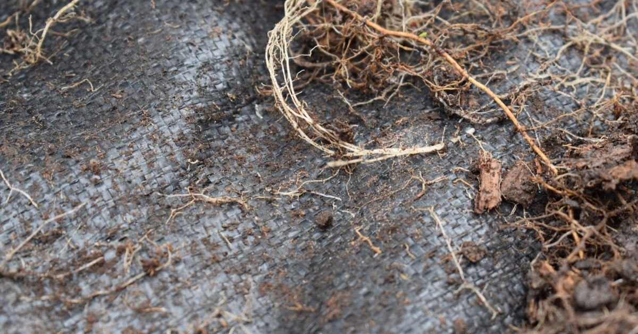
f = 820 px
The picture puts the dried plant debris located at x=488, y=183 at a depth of 24.6 centimeters.
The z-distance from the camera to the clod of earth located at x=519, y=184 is 24.5 centimeters.
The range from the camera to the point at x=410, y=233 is 23.9 centimeters.
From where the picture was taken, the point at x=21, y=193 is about 24.1 centimeters away.
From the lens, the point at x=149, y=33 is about 27.2 centimeters away.
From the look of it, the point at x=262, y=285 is 23.7 centimeters from the camera.
